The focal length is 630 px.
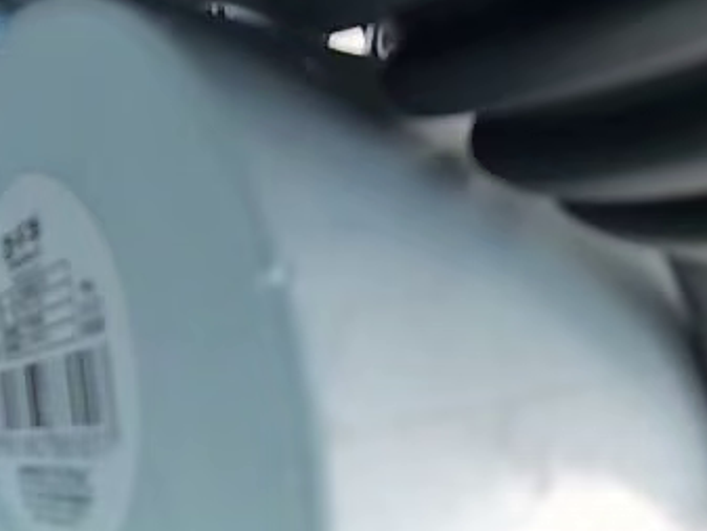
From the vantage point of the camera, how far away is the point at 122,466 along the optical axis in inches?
2.44

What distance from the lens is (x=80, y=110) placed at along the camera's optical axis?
0.202 feet

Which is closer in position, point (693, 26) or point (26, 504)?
point (693, 26)

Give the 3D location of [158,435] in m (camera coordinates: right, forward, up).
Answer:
(-0.019, 0.059, -0.016)

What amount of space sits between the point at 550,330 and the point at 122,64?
48mm

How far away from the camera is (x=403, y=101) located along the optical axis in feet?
0.209

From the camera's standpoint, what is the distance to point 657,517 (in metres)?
0.071

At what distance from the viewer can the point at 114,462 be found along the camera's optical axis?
0.205 feet

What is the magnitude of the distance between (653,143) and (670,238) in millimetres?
10

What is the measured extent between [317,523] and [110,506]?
2.8 centimetres

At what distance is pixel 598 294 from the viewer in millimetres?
68

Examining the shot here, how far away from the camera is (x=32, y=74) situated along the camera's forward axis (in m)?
0.065

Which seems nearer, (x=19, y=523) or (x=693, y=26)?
(x=693, y=26)

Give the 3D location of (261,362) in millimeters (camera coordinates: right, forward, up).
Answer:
(-7, 51, -8)

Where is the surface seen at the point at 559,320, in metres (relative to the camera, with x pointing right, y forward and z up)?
(0.019, 0.064, -0.005)

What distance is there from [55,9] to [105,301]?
0.100ft

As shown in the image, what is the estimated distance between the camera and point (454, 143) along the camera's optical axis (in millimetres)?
67

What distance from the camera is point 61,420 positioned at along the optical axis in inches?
2.65

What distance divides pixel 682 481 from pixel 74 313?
67 mm
